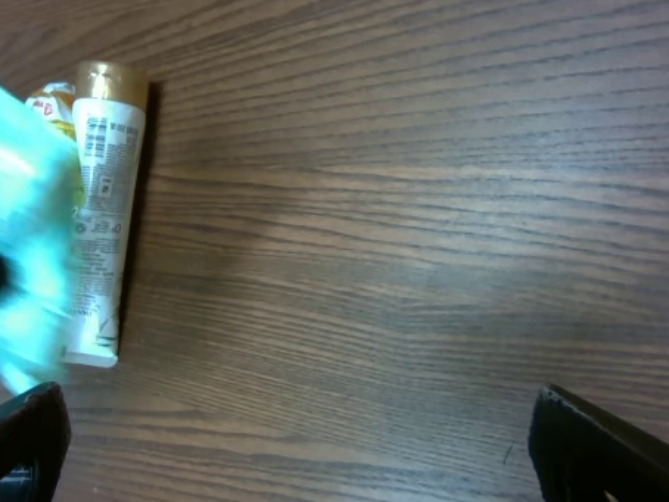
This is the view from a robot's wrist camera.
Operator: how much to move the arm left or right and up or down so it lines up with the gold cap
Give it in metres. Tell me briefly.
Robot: Adjust 0.123 meters left and 0.033 meters up.
